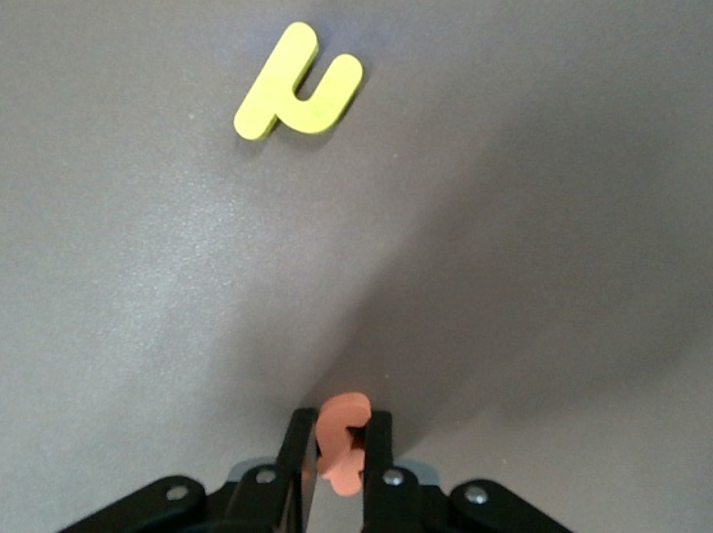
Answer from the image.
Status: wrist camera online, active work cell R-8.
**Question:** If you stretched a string from the spot at pixel (465,166) straight to the spot at pixel (408,69), how long would it be?
**Answer:** Close to 32 millimetres.

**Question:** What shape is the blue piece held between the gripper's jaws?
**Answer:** The piece held between the jaws is orange rather than blue, and it has a curved shape.

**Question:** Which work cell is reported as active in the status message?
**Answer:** The active work cell is reported as R-8.

**Question:** distance from camera to the spot at pixel (378,138)?
**Answer:** Estimated at 142 millimetres.

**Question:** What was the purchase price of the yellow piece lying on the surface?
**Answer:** The photo cannot show this.

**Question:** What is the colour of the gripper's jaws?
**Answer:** Black

**Question:** how far away is the orange letter near (341,436) from the camera in this shot
**Answer:** About 154 millimetres from the camera.

**Question:** Checking: how far is the spot at pixel (572,132) from the orange letter near (341,436)?
**Answer:** Straight line: 115 millimetres.

